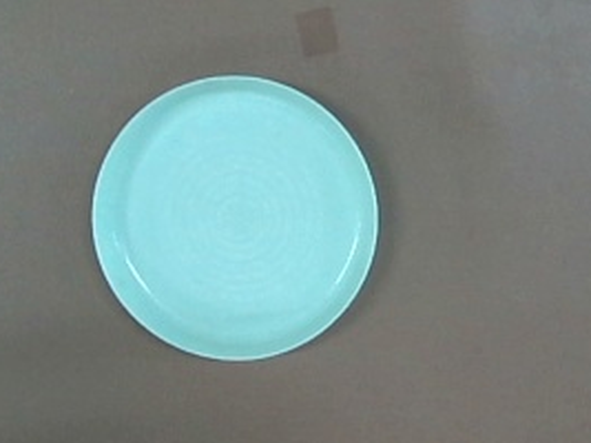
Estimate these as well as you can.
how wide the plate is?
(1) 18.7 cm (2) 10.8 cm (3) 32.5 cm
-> (1)
